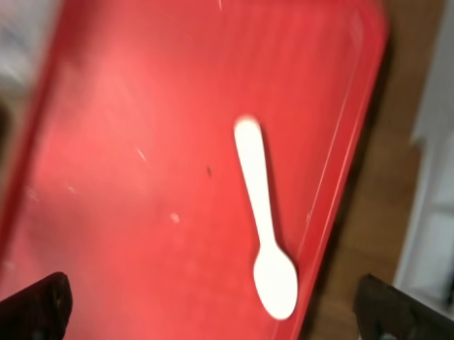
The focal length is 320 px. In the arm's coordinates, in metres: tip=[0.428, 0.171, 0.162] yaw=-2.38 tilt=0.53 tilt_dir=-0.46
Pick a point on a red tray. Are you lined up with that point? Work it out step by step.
Red tray: pixel (125, 216)
Where the gripper would land: (253, 229)
Offset right in the image: about -0.118 m
Offset up in the image: about 0.008 m
Image right, in the arm's axes = (cos(yaw), sin(yaw)) = (cos(-2.38), sin(-2.38)) = (-0.724, -0.690)
Image up, in the arm's axes = (-sin(yaw), cos(yaw)) = (0.690, -0.724)
Move = offset right * image right + offset up * image up = -0.118 * (-0.724, -0.690) + 0.008 * (0.690, -0.724) = (0.091, 0.076) m
Target = tip + move = (0.428, 0.171) + (0.091, 0.076) = (0.519, 0.247) m
Distance to move = sqrt(0.091^2 + 0.076^2) = 0.119 m
Lined up (within 0.02 m)? 0.119 >= 0.02, so no
